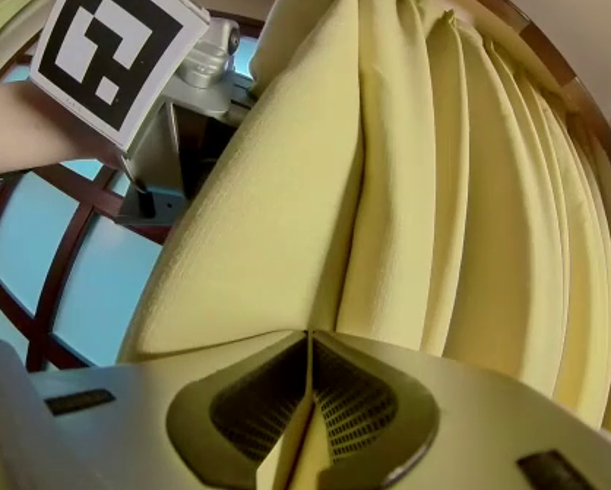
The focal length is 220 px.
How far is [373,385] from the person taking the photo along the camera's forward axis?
0.071 meters

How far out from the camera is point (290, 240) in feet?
0.385

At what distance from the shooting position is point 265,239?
0.113 metres

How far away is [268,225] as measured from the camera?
0.369 feet
